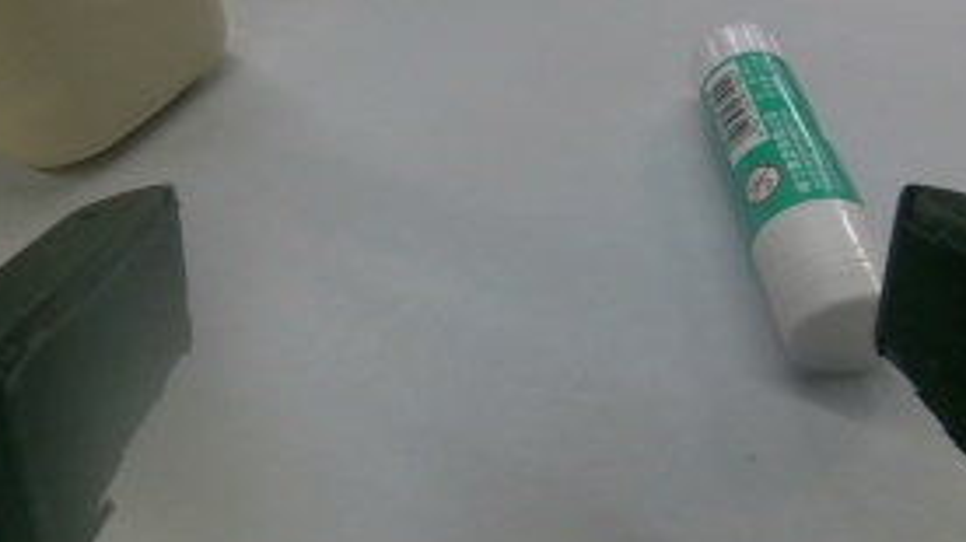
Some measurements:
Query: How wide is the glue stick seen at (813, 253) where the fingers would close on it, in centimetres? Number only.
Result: 2.3
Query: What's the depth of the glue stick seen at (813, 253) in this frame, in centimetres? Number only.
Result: 14.9
